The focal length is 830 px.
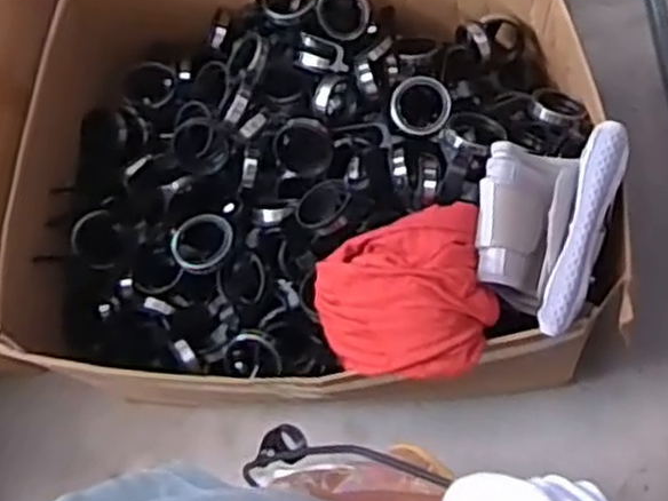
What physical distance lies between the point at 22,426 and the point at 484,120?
79.8 cm

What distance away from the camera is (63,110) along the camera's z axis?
3.613 ft

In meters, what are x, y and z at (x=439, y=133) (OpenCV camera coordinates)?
(0.132, -0.144, 0.990)

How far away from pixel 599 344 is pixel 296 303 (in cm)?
46.2

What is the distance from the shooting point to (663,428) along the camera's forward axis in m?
1.150

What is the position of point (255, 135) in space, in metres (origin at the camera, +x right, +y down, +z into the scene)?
(-0.091, -0.146, 1.049)

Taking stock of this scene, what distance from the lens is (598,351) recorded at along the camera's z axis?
1.180 meters

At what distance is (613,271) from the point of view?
874mm

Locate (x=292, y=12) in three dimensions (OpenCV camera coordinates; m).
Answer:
(-0.052, -0.327, 1.125)

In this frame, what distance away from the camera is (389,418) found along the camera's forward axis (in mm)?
1249

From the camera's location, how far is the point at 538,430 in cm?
119.1

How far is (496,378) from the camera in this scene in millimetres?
1194

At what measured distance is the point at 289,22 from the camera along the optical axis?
3.663 feet

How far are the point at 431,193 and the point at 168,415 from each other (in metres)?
0.568

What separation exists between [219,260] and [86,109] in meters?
0.303

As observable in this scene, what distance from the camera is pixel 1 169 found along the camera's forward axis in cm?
112.2
